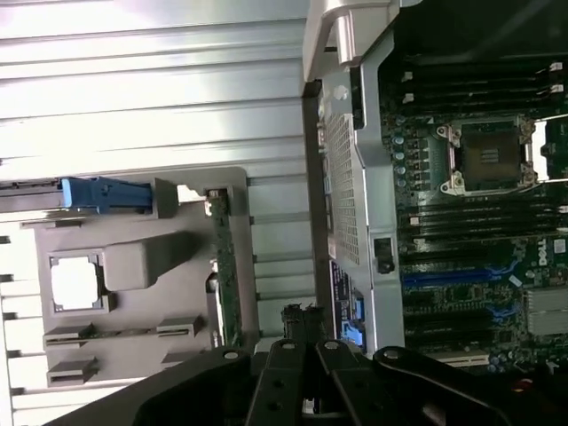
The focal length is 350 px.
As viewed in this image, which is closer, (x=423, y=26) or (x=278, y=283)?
(x=423, y=26)

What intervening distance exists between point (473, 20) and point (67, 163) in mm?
391

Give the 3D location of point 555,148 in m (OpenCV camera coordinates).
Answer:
(0.271, -0.068, 0.344)

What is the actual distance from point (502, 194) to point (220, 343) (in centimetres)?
30.2

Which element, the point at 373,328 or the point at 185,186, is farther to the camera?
the point at 185,186

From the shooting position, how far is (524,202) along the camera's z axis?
1.126 feet

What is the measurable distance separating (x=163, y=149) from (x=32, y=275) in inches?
7.60

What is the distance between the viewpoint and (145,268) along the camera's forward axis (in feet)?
0.70

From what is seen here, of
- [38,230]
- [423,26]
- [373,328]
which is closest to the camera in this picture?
[373,328]

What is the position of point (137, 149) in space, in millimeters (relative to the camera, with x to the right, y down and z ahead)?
(-150, -70, 359)

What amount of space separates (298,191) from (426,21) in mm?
180

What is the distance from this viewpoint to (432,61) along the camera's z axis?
33.5 cm

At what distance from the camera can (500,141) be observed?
34.0cm

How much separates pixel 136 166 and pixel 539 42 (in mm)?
395

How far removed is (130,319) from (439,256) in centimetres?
31.6

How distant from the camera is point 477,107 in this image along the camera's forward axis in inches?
13.38

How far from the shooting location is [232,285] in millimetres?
309

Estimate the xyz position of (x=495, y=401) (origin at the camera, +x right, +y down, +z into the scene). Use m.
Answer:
(0.048, 0.042, 0.079)

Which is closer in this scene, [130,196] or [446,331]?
[130,196]

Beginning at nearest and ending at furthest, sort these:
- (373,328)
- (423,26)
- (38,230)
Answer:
(373,328) → (423,26) → (38,230)

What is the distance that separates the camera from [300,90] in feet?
1.15

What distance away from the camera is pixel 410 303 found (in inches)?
13.61

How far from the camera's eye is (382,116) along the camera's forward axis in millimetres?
342
